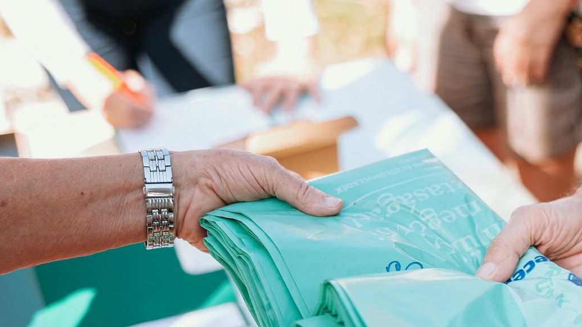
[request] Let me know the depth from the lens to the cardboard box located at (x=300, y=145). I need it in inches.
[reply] Approximately 38.6 inches.
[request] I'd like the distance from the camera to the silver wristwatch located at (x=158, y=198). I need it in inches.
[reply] The silver wristwatch located at (x=158, y=198) sits about 28.7 inches away.
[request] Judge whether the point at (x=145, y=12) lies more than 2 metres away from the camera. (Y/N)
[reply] N
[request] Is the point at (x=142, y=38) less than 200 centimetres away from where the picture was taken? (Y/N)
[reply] Y
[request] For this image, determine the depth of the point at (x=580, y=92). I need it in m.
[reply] Close to 1.335 metres.
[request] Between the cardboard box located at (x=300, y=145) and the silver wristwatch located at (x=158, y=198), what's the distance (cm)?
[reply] That's roughly 27.1 centimetres.
